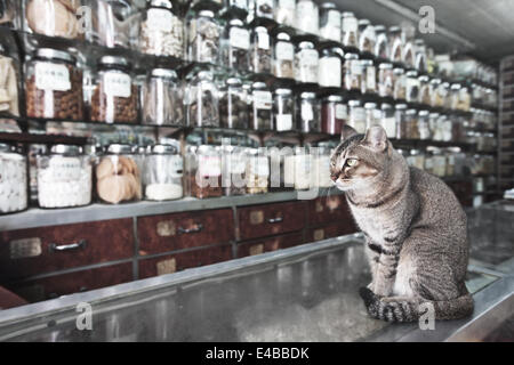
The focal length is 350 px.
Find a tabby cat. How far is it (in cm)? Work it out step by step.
Location: (403, 229)
Opposite edges: (346, 127), (444, 318)
Apparent span = √((444 − 346)² + (318 − 127)²) = 215 px
Physical span ≈ 38.8 cm
Depth = focal length × physical span / apparent span = 350 × 38.8 / 215 = 63.2 cm
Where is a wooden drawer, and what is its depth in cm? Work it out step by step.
Location: (73, 282)
Opposite edges: (13, 291), (131, 272)
Apparent span = √((131 − 13)² + (291 − 272)²) = 120 px
Physical span ≈ 38.9 cm
Depth = focal length × physical span / apparent span = 350 × 38.9 / 120 = 113.5 cm
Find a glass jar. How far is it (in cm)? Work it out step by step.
Location: (54, 86)
Opposite edges: (43, 48), (62, 118)
Apparent span = √((62 − 43)² + (118 − 48)²) = 73 px
Physical span ≈ 24.3 cm
Depth = focal length × physical span / apparent span = 350 × 24.3 / 73 = 116.5 cm
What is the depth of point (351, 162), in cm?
60.1
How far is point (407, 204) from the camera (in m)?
0.624
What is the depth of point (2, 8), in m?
1.121
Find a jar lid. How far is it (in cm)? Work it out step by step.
Location: (54, 54)
Opposite edges: (35, 50), (74, 58)
Apparent span = √((74 − 35)² + (58 − 50)²) = 40 px
Physical span ≈ 13.1 cm
Depth = focal length × physical span / apparent span = 350 × 13.1 / 40 = 114.6 cm
